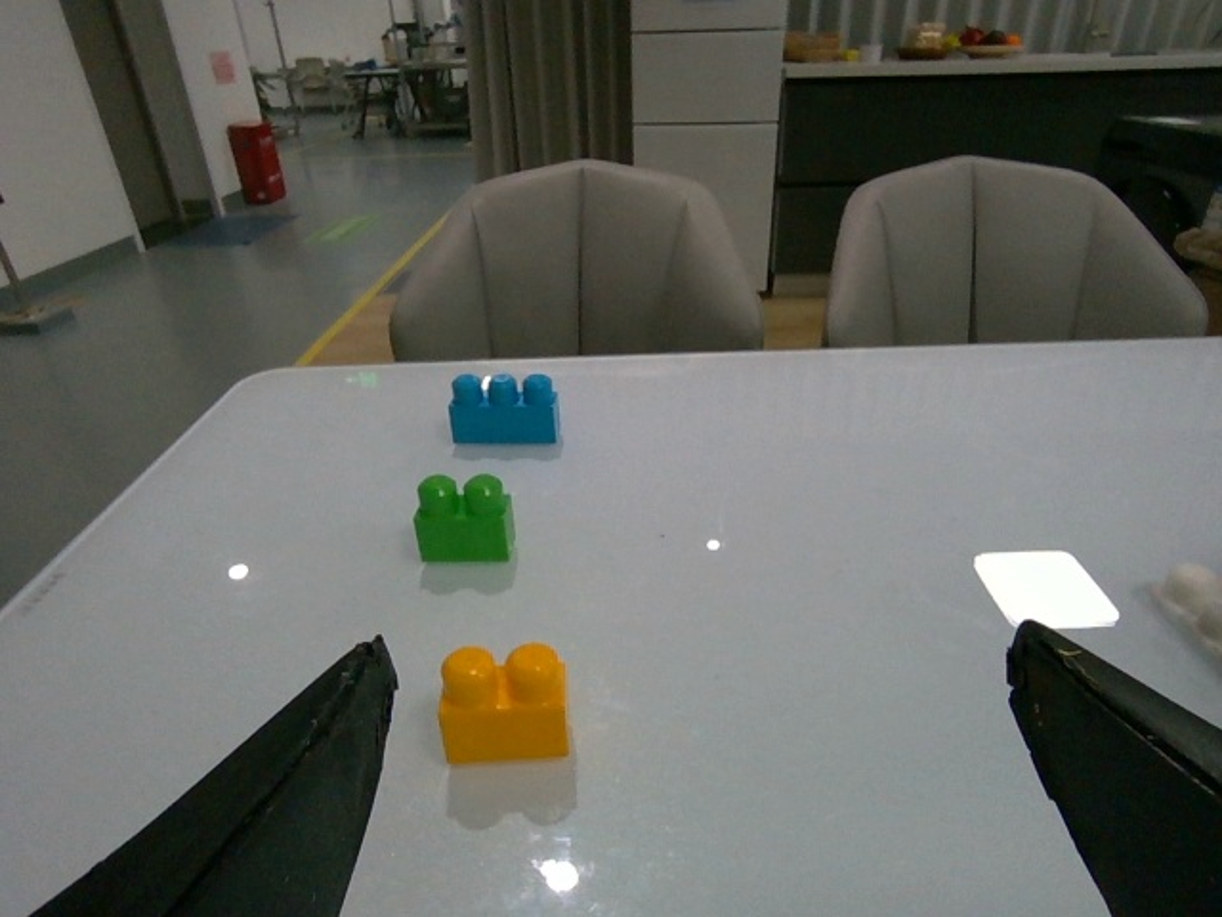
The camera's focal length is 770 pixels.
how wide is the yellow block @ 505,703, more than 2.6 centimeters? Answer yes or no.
yes
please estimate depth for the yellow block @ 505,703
374 millimeters
